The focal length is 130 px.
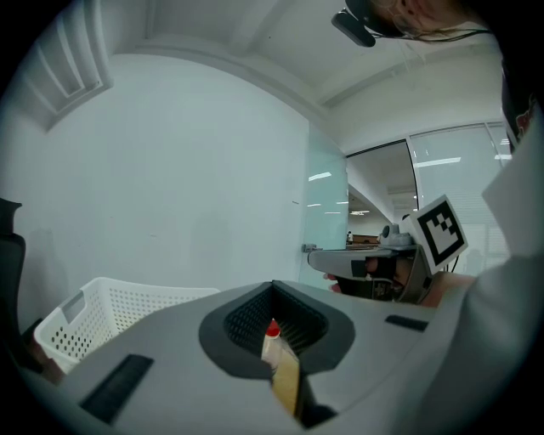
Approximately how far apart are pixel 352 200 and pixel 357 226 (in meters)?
1.440

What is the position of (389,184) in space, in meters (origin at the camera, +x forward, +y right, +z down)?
(3.105, 3.641, -1.044)

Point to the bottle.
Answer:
(272, 338)

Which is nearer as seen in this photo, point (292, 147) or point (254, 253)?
point (254, 253)

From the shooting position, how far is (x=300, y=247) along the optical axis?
1.239 metres

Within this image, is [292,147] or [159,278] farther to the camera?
[292,147]

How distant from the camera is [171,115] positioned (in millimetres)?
590

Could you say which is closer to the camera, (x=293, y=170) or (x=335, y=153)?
(x=293, y=170)

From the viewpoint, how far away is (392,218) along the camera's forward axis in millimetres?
4373

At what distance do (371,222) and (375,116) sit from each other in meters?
4.780

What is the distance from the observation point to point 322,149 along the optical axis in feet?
4.522

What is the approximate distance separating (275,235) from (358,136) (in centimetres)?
202.5

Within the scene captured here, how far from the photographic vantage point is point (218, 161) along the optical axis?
31.60 inches

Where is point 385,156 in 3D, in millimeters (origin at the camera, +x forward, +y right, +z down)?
(2079, 2435, -1332)

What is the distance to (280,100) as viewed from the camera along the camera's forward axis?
1.125 meters

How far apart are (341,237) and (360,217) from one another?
15.767ft

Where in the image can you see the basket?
(110, 319)

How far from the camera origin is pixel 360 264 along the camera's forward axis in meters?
0.122

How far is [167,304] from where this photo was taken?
0.841 feet
